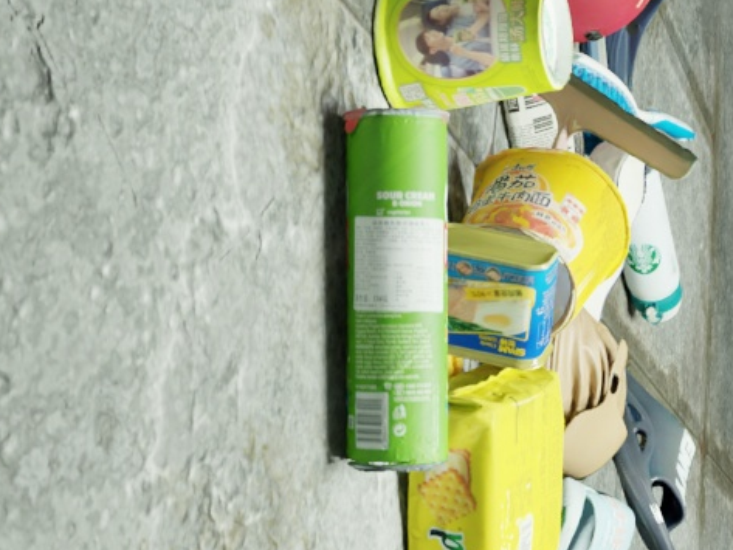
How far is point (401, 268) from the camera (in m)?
0.91
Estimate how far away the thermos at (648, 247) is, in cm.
164.9
